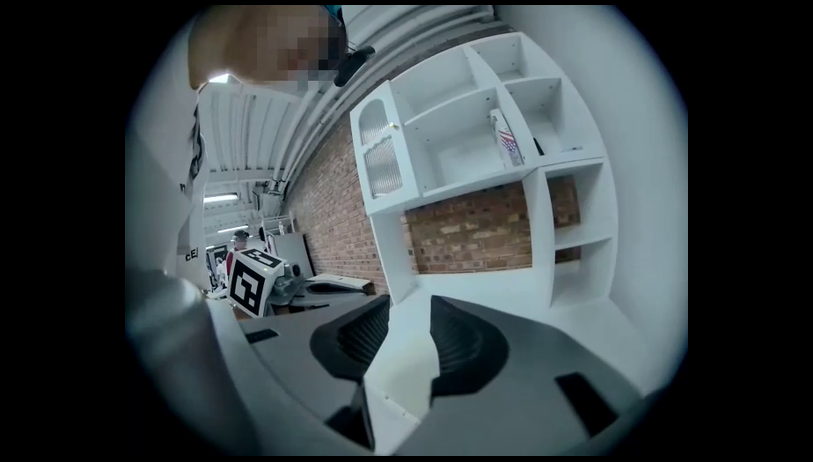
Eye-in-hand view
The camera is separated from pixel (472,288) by 648 mm.
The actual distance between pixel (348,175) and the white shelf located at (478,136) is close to 1096 mm.
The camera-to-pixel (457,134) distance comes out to 569 mm.
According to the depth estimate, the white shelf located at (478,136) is 528 mm from the camera.
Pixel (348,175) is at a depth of 1146 mm.
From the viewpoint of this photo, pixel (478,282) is 632 mm away.
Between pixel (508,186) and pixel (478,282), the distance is 517 mm.
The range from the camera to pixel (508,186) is 557 mm.
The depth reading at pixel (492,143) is 504 mm.
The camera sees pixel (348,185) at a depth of 1164 mm.
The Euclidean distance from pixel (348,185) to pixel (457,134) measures 1006 mm.
